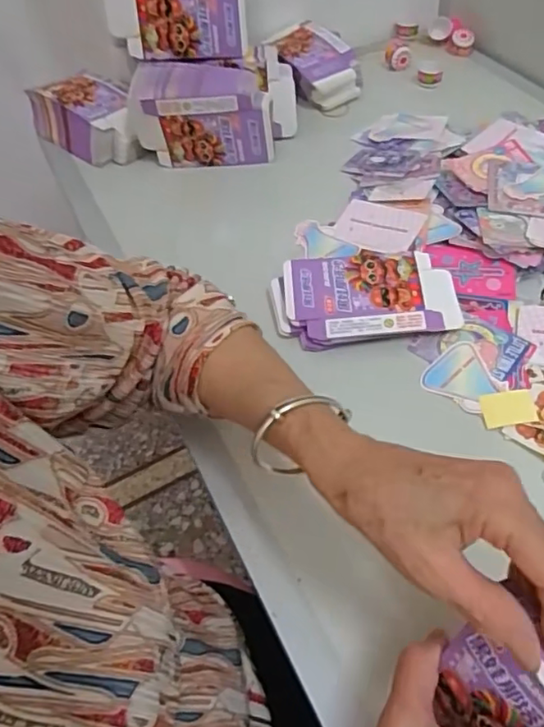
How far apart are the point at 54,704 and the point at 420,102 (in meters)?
0.794

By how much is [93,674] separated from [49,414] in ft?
0.398

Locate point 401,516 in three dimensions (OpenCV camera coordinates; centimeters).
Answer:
(5.8, 6.6, 24.5)

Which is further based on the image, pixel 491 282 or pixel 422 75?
pixel 422 75

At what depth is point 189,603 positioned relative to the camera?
0.424 metres

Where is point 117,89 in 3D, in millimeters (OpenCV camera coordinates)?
(-178, -326, 701)

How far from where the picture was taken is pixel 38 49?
89.6 centimetres

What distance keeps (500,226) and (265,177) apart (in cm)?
29.3

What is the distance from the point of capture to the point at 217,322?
0.359 metres

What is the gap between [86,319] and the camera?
310mm

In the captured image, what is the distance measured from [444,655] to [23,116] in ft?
3.229

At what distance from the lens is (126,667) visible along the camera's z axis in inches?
11.26

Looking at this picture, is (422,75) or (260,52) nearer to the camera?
(260,52)

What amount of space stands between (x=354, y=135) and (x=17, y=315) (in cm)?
54.7

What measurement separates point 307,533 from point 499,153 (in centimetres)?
45.8

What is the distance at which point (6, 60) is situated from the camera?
909 mm

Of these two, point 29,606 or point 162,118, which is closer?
point 29,606

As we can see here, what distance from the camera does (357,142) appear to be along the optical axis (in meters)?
0.695

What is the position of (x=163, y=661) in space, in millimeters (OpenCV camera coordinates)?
(-54, 155, 312)

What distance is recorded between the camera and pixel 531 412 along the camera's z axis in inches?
16.47

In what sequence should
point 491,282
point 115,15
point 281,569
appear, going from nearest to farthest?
point 281,569
point 491,282
point 115,15

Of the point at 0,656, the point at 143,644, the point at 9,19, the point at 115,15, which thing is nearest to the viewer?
the point at 0,656

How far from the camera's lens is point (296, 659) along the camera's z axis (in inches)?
13.67
